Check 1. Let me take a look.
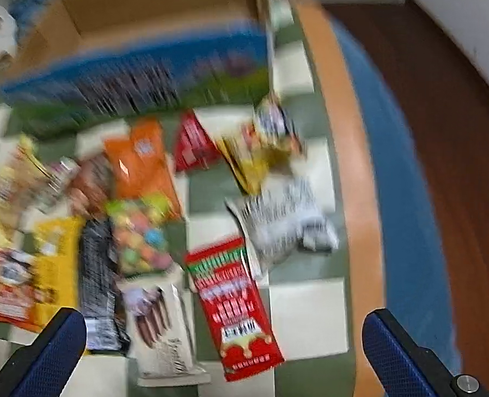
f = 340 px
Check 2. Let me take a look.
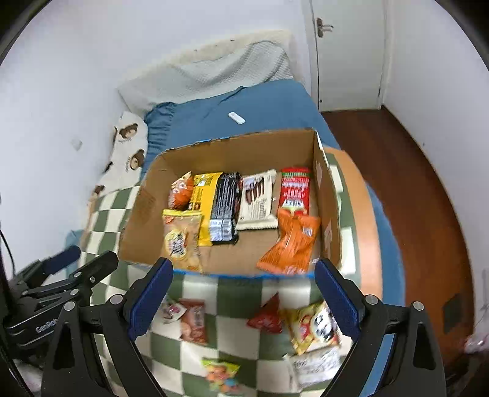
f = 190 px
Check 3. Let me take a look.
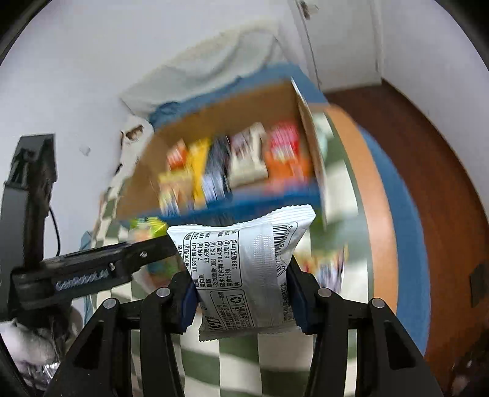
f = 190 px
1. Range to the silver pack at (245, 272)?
It's 8.5 centimetres away.
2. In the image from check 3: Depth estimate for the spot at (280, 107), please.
32.7 centimetres, roughly.
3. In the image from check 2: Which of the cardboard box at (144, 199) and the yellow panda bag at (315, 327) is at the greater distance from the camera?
It's the cardboard box.
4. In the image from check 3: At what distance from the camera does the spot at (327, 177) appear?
25.9 centimetres or so.
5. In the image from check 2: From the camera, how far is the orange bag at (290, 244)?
Roughly 27.1 centimetres.
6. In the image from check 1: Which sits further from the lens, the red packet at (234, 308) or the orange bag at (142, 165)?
Probably the orange bag.
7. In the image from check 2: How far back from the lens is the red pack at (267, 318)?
Somewhere near 24.0 centimetres.
